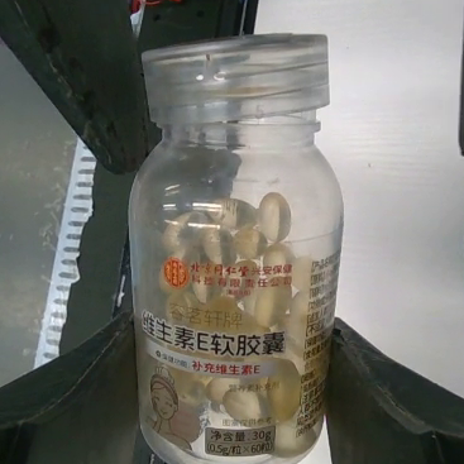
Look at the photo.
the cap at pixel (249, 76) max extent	3.8 centimetres
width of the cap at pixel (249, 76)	1.5 centimetres
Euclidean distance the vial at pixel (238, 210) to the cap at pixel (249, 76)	2.6 centimetres
